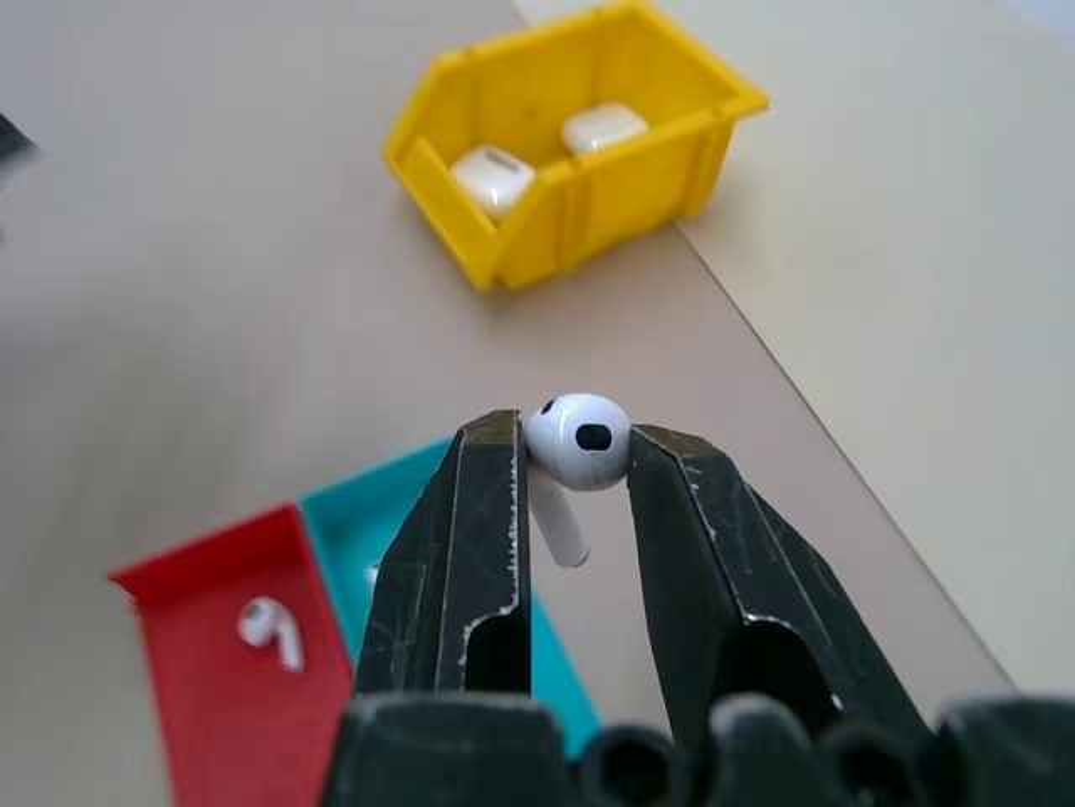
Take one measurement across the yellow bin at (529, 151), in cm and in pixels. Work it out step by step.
True size ≈ 18.0 cm
Edges: (417, 200), (727, 66)
Size in the image = √((727 − 417)² + (200 − 66)²) = 338 px
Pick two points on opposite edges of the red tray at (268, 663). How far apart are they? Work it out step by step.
True size ≈ 7.2 cm
Edges: (157, 697), (342, 642)
Size in the image = √((342 − 157)² + (697 − 642)²) = 193 px
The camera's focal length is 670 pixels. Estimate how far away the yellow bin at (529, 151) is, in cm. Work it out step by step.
Depth = focal length × true size ÷ size in the image = 670 × 18.0 ÷ 338 = 35.7 cm
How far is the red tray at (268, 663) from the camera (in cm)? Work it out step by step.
Depth = focal length × true size ÷ size in the image = 670 × 7.2 ÷ 193 = 25.0 cm
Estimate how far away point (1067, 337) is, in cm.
36.0
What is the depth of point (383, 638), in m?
0.059
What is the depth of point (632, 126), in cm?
40.0
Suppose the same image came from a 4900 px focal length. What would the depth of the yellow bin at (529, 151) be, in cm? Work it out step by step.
Depth = focal length × true size ÷ size in the image = 4900 × 18.0 ÷ 338 = 260.9 cm
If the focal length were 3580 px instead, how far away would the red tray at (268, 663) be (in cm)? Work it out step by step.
Depth = focal length × true size ÷ size in the image = 3580 × 7.2 ÷ 193 = 133.6 cm
